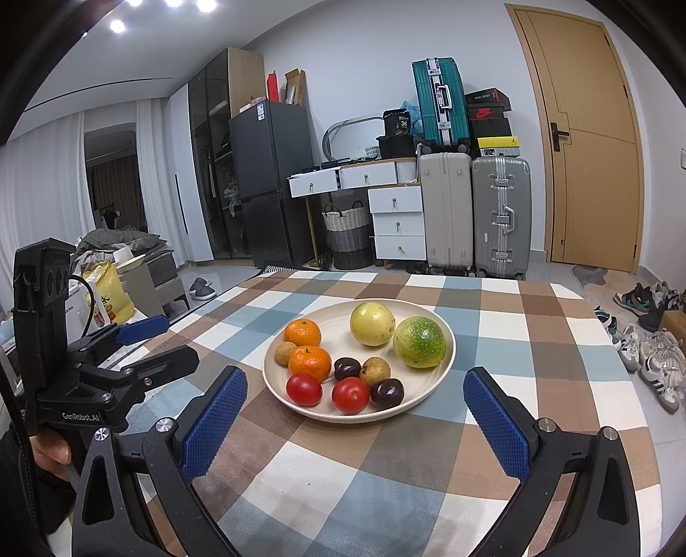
<question>Set the gripper width for the tomato seen at (x=351, y=393): how wide is it?</question>
<answer>0.033 metres</answer>
<question>Quick one: depth of the plate seen at (x=332, y=320)?</question>
<answer>0.370 metres</answer>
<question>Can you tell me which is farther away, the yellowish fruit seen at (x=282, y=352) or the tomato seen at (x=351, y=393)?</question>
<answer>The yellowish fruit</answer>
